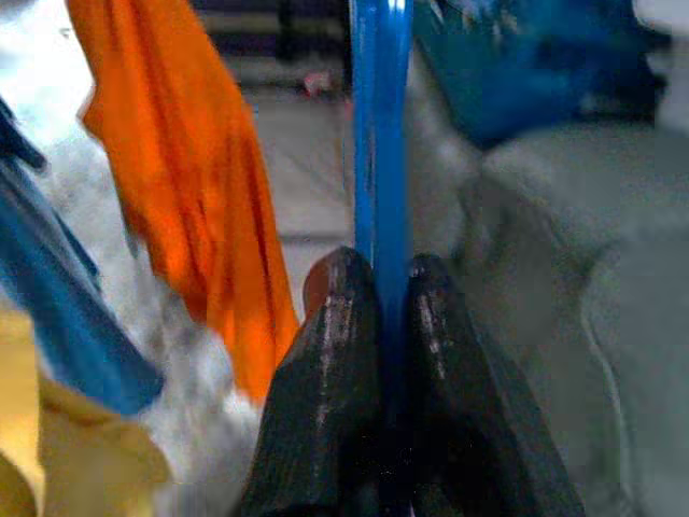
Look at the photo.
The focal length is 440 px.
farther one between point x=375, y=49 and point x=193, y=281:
Point x=193, y=281
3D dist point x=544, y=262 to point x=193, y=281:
39.2cm
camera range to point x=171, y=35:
33.3cm
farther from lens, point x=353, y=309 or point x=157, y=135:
Point x=157, y=135
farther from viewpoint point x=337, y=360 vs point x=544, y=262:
Point x=544, y=262
